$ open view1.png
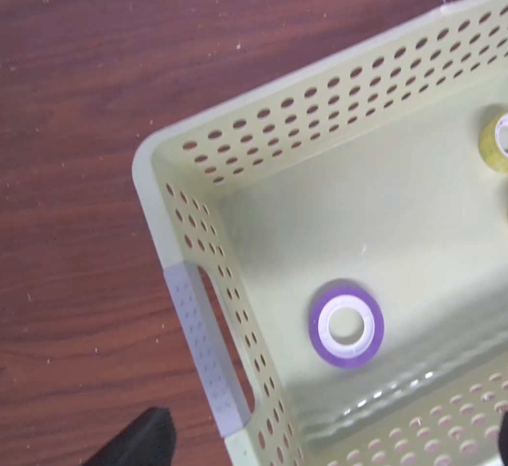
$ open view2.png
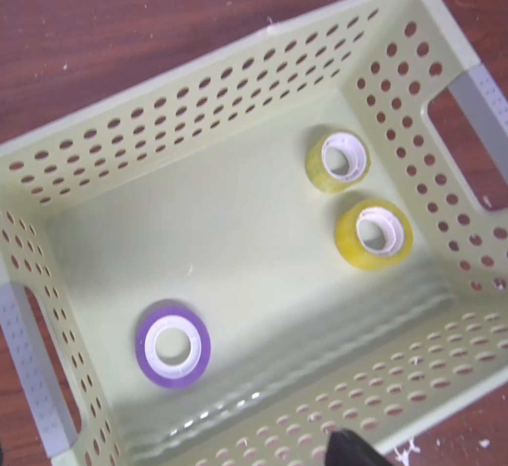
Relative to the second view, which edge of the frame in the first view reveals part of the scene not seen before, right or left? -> left
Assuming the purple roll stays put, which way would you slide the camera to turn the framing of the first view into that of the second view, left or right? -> right
